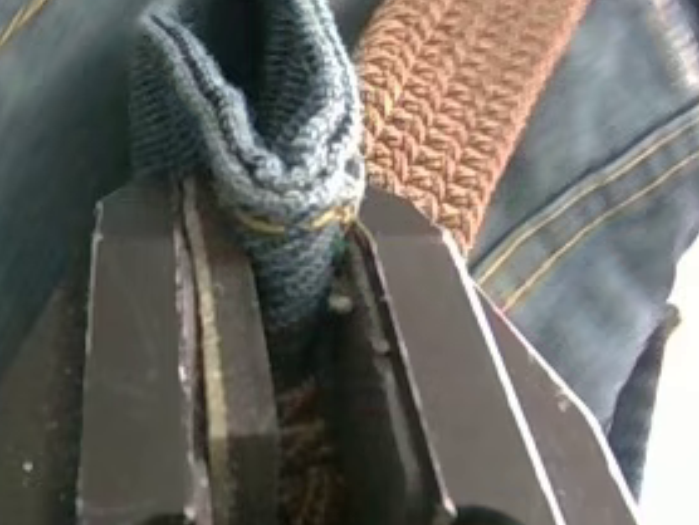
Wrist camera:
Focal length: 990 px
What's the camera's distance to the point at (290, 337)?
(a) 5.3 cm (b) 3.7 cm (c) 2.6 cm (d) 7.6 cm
(d) 7.6 cm
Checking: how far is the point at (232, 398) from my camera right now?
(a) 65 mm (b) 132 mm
(a) 65 mm
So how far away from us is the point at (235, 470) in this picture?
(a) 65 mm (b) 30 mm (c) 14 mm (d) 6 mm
(a) 65 mm
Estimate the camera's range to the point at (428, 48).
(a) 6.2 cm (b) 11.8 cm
(b) 11.8 cm
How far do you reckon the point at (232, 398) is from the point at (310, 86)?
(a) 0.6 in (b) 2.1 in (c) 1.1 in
(c) 1.1 in
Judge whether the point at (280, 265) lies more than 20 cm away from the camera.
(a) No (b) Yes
(a) No
